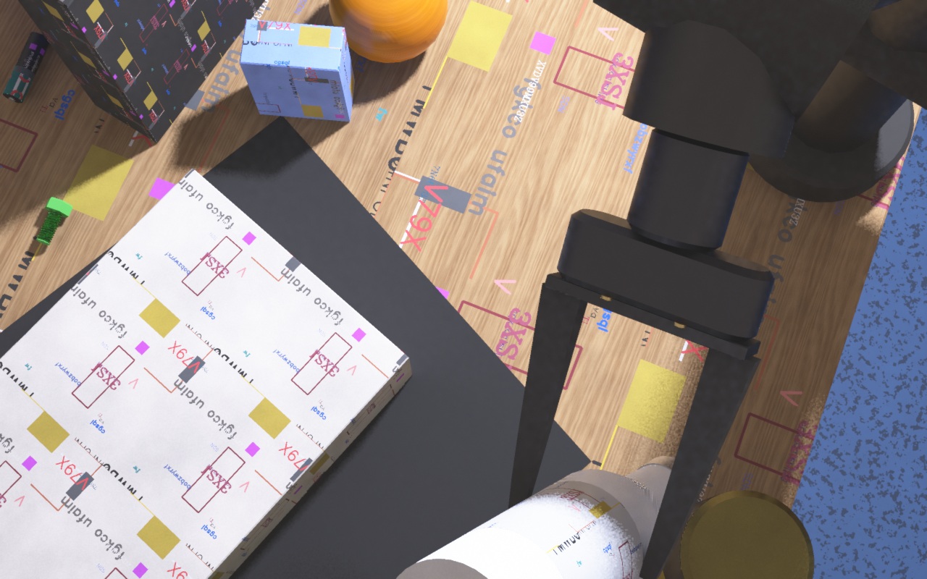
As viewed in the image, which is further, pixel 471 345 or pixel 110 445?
pixel 471 345

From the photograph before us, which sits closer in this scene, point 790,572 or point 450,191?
point 790,572

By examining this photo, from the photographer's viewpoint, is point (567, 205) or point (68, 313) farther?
point (567, 205)

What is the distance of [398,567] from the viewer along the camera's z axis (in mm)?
729

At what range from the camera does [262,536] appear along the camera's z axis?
2.366 feet

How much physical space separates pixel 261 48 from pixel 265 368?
206 mm

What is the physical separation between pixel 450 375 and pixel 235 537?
0.177m

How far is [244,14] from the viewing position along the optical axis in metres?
0.813

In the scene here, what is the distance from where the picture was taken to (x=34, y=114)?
0.808 meters

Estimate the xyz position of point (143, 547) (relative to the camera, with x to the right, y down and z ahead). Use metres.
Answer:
(-0.188, 0.152, 0.672)

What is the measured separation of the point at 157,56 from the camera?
734 mm

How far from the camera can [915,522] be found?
1.337 meters

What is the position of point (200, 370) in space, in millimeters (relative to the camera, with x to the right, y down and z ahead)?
(-160, 50, 699)

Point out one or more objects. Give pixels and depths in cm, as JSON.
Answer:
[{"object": "box", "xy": [298, 69], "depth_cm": 73.2}, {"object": "battery", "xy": [26, 67], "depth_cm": 80.2}]

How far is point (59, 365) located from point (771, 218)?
0.479 metres

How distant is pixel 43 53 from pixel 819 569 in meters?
1.003

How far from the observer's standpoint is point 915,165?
1.451m

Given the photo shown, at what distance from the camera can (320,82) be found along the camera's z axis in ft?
2.452
